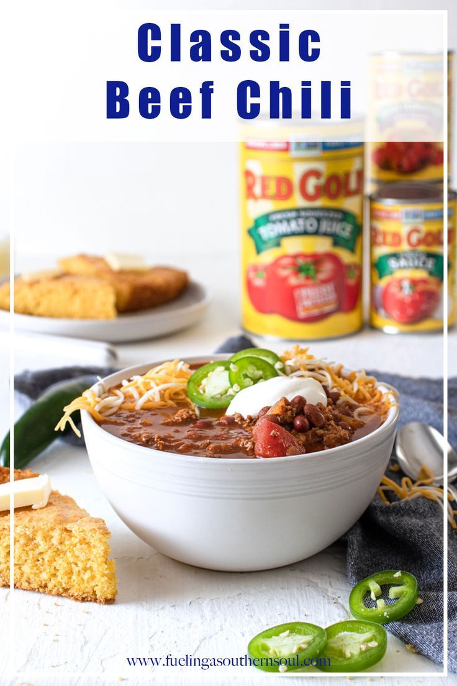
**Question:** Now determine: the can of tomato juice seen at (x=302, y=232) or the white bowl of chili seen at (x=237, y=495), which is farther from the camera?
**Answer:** The can of tomato juice

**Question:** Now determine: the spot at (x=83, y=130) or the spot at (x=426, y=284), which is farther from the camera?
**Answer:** The spot at (x=426, y=284)

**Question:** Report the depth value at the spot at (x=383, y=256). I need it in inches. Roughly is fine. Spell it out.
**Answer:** Forty-seven inches

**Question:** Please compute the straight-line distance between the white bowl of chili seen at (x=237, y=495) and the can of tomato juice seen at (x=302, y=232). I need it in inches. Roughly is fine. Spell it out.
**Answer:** Nineteen inches

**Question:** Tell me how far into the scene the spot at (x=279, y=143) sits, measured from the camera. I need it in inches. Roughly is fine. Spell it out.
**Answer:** Forty-four inches

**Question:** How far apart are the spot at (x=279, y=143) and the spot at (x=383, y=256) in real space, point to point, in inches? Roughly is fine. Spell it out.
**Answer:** Five inches

